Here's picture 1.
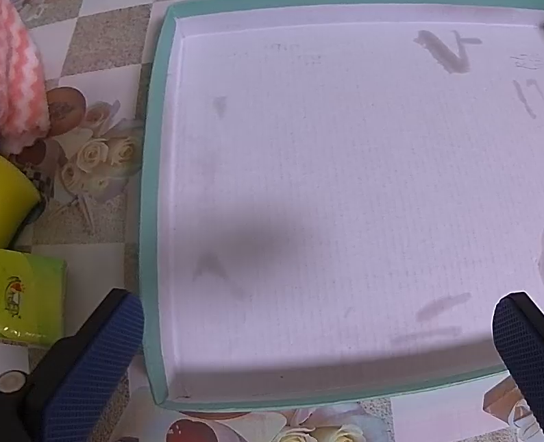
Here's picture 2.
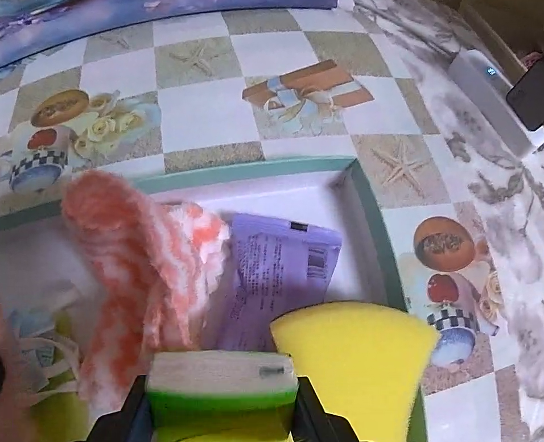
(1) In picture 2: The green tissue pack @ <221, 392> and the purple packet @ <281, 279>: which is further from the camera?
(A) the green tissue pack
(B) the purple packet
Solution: (B) the purple packet
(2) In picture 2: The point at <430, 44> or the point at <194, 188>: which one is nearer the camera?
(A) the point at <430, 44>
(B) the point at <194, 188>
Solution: (B) the point at <194, 188>
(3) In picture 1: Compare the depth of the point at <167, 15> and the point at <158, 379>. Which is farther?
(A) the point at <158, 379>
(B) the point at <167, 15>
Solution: (B) the point at <167, 15>
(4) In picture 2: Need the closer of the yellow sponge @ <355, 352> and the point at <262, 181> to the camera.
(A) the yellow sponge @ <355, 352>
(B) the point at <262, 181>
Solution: (A) the yellow sponge @ <355, 352>
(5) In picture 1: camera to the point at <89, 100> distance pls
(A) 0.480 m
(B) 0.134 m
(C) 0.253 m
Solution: (C) 0.253 m
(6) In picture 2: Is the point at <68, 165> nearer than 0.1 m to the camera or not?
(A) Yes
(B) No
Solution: (B) No
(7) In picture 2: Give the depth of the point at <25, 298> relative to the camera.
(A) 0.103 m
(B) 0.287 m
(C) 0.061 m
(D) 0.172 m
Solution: (D) 0.172 m
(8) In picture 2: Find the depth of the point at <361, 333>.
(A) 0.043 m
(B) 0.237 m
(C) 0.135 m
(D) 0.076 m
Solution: (C) 0.135 m
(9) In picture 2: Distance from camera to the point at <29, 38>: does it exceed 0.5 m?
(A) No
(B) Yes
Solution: (A) No
